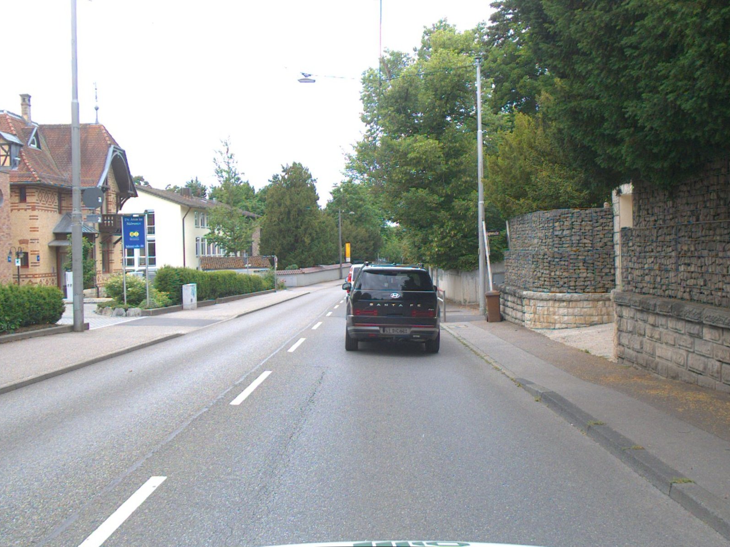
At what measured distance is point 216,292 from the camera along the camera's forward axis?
41.3 metres

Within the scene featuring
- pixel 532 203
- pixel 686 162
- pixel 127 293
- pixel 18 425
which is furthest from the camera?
pixel 127 293

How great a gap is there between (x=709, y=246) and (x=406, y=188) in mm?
25605

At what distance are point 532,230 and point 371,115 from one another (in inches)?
615

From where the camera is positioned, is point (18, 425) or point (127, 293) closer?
point (18, 425)

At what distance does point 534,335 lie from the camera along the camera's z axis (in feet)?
57.9

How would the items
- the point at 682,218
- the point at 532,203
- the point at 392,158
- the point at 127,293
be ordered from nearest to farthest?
the point at 682,218 < the point at 532,203 < the point at 127,293 < the point at 392,158

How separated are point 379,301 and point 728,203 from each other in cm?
639

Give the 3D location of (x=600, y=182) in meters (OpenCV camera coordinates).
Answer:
(3.76, -1.39, 11.72)

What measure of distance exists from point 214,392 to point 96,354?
21.1 ft

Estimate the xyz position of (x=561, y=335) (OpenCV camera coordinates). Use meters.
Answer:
(4.56, 1.37, 17.09)

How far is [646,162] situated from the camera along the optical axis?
8.32 metres

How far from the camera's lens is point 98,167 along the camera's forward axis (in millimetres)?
46674

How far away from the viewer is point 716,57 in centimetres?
623

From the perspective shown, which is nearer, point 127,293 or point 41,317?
point 41,317

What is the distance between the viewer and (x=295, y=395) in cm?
926

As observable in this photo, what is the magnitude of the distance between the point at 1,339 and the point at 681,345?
14108 mm

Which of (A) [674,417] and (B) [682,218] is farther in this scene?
(B) [682,218]

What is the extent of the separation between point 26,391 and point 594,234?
13.4 m

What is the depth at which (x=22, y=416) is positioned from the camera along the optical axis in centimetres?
849

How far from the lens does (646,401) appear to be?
327 inches

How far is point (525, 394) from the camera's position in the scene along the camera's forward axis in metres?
9.80

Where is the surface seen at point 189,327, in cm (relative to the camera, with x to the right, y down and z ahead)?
(-550, 163, 2319)
